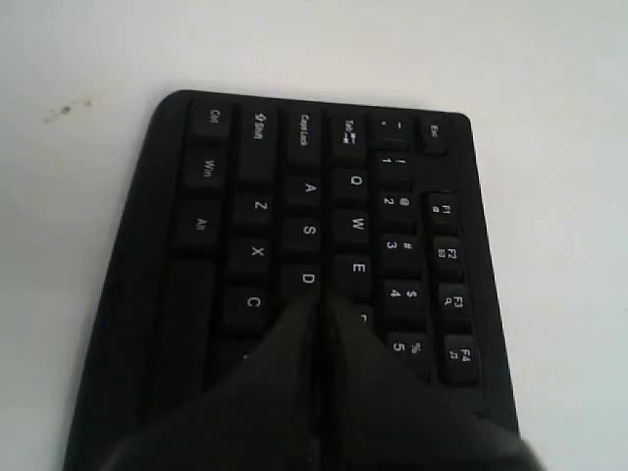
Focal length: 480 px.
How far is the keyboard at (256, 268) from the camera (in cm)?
18.3
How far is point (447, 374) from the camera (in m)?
0.168
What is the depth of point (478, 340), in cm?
17.7
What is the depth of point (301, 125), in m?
0.205
